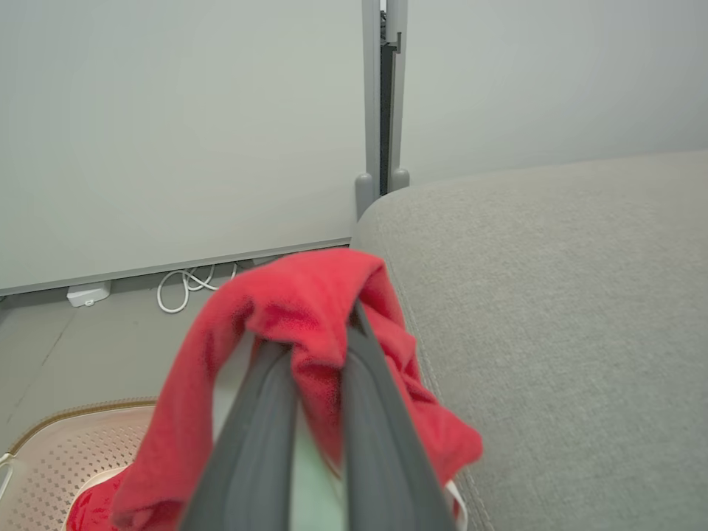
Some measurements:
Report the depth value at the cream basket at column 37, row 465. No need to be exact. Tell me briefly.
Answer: In camera coordinates, the cream basket at column 37, row 465 has a depth of 0.44 m.
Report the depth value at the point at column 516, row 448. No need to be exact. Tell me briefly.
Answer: In camera coordinates, the point at column 516, row 448 has a depth of 0.23 m.
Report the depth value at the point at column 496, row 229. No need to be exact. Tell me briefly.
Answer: In camera coordinates, the point at column 496, row 229 has a depth of 0.38 m.
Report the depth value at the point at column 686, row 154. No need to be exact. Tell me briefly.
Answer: In camera coordinates, the point at column 686, row 154 has a depth of 0.54 m.
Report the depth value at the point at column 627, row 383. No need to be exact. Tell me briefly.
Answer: In camera coordinates, the point at column 627, row 383 has a depth of 0.24 m.
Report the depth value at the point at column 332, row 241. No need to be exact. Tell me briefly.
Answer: In camera coordinates, the point at column 332, row 241 has a depth of 0.88 m.
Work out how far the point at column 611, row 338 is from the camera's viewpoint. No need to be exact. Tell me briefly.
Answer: The point at column 611, row 338 appears at a camera distance of 0.27 m.
